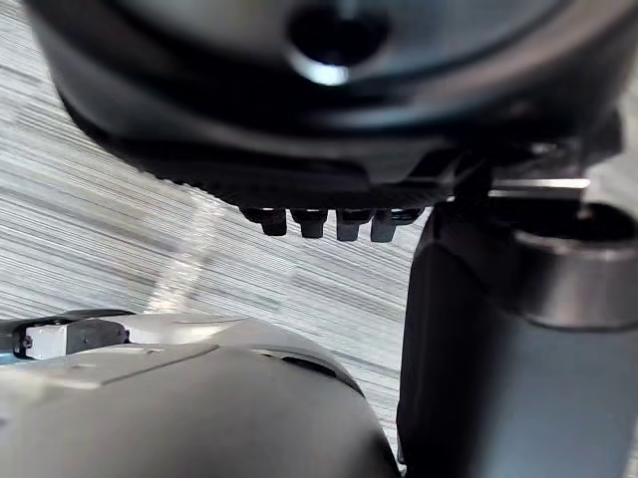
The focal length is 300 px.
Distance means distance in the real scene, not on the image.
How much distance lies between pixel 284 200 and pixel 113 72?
3.3 cm

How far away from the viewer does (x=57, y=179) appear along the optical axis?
46.9cm

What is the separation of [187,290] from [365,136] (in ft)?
1.738

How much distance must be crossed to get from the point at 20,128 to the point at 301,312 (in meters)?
0.547

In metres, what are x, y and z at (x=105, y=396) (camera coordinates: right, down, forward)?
(-0.039, 0.025, 0.052)

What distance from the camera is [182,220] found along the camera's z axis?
1.696 ft

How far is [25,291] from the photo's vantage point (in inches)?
17.26

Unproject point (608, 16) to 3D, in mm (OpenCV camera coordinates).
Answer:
(36, -31, 36)

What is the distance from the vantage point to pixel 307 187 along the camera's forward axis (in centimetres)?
5.6

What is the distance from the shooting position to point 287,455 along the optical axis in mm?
62

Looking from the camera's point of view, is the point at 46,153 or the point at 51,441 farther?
the point at 46,153

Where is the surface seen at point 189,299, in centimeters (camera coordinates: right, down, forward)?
(-23.9, 7.6, 50.3)

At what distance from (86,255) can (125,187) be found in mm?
124

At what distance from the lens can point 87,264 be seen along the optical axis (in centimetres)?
46.6

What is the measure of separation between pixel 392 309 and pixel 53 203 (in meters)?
0.615

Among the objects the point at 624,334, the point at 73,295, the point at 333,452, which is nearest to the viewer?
the point at 624,334

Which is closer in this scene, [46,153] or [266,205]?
[266,205]

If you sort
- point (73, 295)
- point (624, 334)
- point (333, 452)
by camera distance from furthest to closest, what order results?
point (73, 295), point (333, 452), point (624, 334)

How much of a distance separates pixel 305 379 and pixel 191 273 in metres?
0.496

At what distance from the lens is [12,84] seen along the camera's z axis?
0.469 metres

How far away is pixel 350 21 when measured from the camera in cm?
3.4

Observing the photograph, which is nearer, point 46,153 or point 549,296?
point 549,296

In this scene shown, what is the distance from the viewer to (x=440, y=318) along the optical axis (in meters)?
0.042
